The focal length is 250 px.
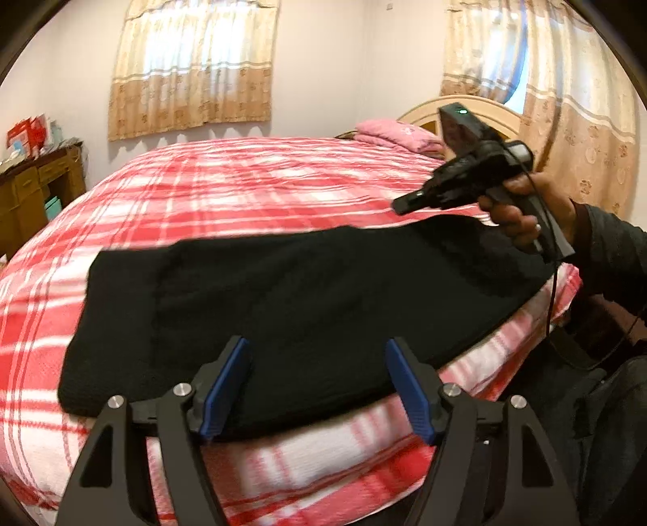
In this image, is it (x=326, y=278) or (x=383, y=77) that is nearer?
(x=326, y=278)

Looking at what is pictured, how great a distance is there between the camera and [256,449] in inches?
3.58

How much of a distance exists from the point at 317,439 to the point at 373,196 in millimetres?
386

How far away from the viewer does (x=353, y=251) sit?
0.688ft

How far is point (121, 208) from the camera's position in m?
0.26

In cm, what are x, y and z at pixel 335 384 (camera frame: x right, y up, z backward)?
(1.0, -5.6, -11.8)

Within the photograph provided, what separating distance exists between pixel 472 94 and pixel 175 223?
1890 mm

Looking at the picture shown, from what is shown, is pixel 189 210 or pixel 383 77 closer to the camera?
pixel 189 210

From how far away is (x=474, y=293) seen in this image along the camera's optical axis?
20.4 centimetres

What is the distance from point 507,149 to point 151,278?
1.005 feet

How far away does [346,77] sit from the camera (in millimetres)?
1945

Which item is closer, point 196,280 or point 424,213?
point 196,280

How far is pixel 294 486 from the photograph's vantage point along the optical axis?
0.09m

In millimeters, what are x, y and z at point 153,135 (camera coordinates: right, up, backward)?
(-1425, 1216, -1557)

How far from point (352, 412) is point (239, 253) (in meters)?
0.13

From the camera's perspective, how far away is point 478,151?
165mm

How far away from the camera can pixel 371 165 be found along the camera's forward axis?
0.69m

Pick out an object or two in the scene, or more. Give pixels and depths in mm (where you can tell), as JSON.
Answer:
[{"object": "pants", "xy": [303, 297], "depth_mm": 162}, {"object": "cream headboard", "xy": [428, 111], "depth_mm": 1463}, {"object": "pink pillow", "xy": [398, 133], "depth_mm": 1328}, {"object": "wooden desk", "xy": [36, 186]}]
